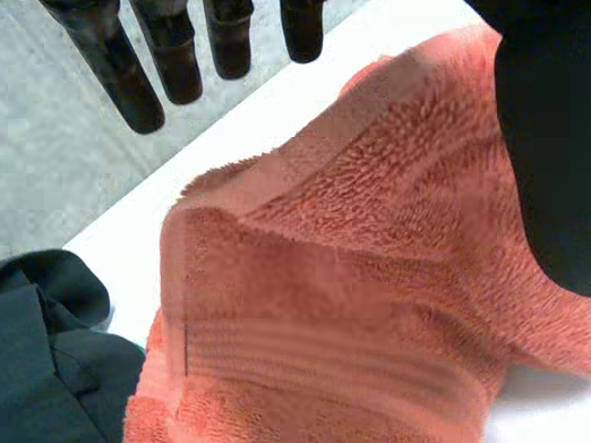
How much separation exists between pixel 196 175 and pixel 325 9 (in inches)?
16.92

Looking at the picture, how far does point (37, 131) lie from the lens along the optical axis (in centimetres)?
56.4

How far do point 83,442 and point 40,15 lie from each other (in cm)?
50.3

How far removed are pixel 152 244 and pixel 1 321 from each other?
190 millimetres

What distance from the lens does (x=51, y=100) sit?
56.6 cm

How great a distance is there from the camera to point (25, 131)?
55.6 cm

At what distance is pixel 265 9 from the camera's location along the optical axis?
71.9 cm

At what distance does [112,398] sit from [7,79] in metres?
0.440

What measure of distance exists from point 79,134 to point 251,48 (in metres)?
0.295

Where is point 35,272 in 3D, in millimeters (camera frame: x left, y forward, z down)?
(192, 336, 38)

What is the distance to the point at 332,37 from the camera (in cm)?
76.3

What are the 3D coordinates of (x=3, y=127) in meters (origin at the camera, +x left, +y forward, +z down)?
(0.345, 0.542, -0.111)

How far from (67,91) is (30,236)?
190mm

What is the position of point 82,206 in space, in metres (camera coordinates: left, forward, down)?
(0.287, 0.611, -0.020)

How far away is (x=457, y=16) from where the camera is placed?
576 millimetres

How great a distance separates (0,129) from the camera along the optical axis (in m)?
0.540

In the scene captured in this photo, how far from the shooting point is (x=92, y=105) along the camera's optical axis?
59.6cm

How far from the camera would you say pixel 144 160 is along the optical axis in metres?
0.650
